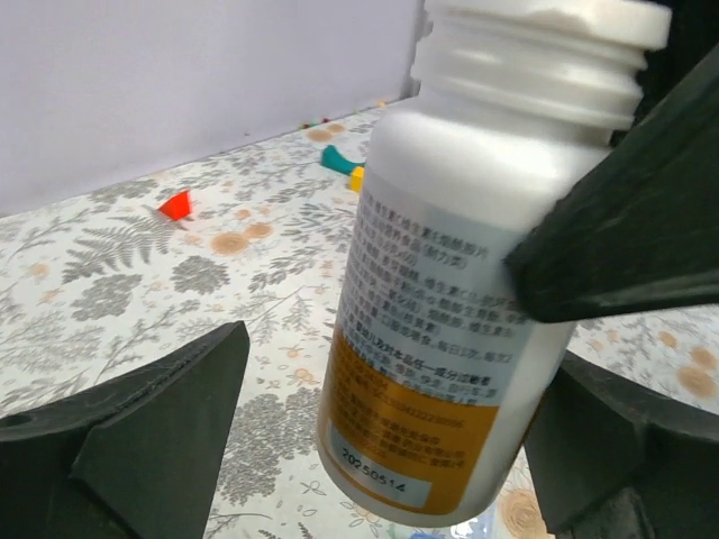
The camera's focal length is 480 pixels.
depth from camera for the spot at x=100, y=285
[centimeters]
Around 50.5cm

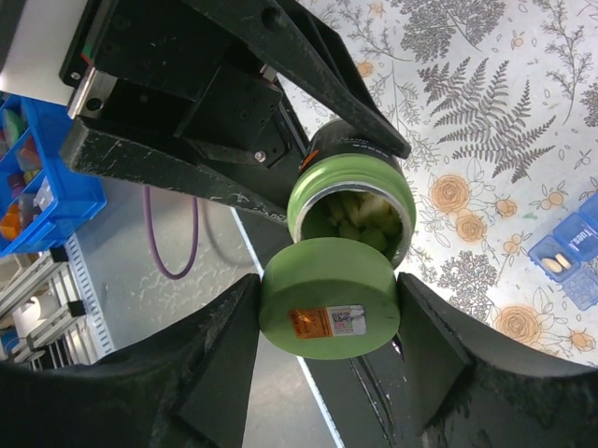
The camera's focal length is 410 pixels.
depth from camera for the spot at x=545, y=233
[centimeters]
Around 36.4cm

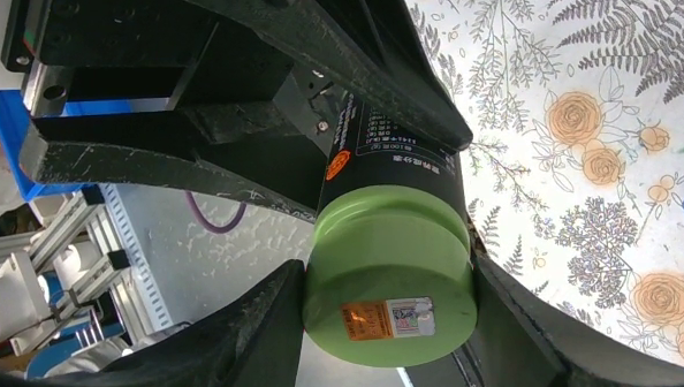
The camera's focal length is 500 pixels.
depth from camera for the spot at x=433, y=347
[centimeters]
Around 14.0cm

